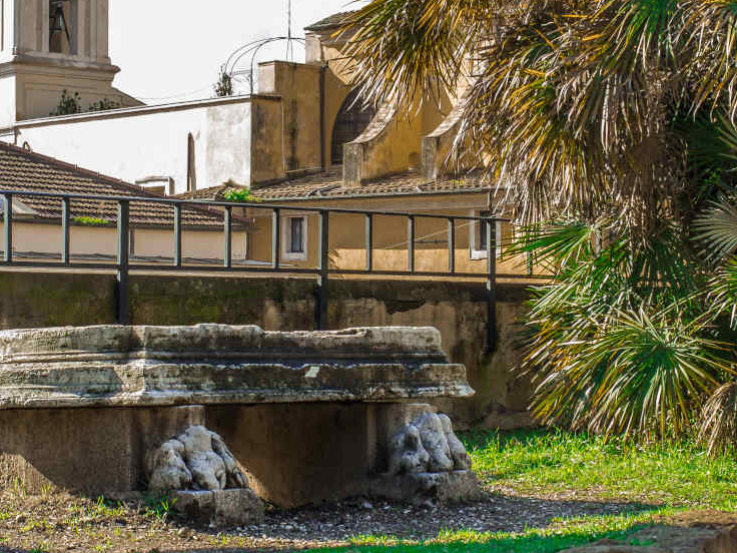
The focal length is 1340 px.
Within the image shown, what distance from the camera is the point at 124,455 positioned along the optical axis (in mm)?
7930

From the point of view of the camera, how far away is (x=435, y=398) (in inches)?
363

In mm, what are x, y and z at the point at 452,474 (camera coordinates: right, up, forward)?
(563, -1333, 9025)

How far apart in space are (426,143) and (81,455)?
70.3ft

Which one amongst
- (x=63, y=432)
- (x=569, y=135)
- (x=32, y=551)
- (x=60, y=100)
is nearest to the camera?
(x=32, y=551)

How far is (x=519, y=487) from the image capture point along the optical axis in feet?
32.8

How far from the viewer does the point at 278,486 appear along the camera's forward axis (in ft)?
29.6

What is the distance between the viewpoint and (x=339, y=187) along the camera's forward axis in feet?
101

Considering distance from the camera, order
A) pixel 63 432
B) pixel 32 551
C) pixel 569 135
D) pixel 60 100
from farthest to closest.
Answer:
pixel 60 100 → pixel 569 135 → pixel 63 432 → pixel 32 551

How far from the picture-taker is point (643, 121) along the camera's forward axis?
11.1 m

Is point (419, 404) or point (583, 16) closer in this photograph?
point (419, 404)

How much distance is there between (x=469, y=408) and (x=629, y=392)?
2890 millimetres

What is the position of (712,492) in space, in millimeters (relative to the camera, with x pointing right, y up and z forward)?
(2384, -1497, 9332)

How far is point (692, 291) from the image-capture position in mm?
11681

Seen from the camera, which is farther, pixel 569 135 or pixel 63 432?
pixel 569 135

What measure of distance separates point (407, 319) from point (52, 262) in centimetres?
399

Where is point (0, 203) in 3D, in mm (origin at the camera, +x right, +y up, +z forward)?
(-6874, 1357, 24906)

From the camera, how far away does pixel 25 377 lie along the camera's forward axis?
796 cm

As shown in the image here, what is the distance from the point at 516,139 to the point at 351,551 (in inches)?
225

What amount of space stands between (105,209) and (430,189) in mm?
7481

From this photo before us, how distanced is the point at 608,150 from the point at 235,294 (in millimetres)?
3490

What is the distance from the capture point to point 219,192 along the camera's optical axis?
33.4 meters

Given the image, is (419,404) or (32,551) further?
(419,404)
